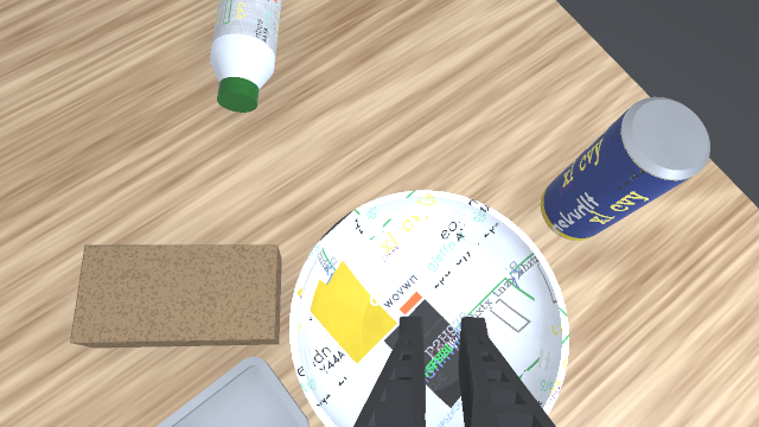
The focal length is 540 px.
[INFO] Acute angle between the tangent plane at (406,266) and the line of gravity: 63°
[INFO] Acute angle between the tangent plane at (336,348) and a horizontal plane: 33°
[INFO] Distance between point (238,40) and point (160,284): 18.4 cm
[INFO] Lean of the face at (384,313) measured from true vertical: 90°
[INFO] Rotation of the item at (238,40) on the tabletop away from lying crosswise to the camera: 88°
